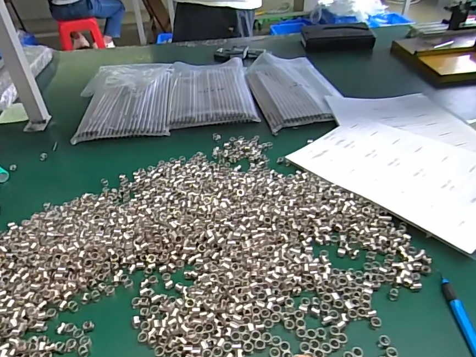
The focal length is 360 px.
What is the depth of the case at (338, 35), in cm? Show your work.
Opposite edges: (301, 41), (376, 37)
True size ≈ 22.3 cm
Apparent size = √((376 - 301)² + (41 - 37)²) = 75 px
Distance = focal length · true size / apparent size = 360 · 22.3 / 75 = 107.0 cm
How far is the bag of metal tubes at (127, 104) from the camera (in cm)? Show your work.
Opposite edges: (73, 134), (169, 134)
True size ≈ 21.6 cm
Apparent size = 169 - 73 = 96 px
Distance = focal length · true size / apparent size = 360 · 21.6 / 96 = 81.0 cm
